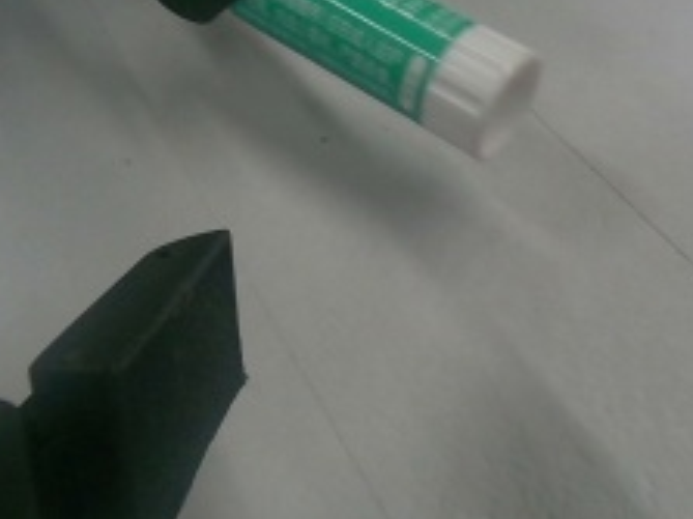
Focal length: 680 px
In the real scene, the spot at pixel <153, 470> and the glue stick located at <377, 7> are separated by 4in, point to point.
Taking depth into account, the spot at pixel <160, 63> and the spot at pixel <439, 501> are 6in apart.
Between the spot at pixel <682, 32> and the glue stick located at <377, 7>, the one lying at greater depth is the spot at pixel <682, 32>.
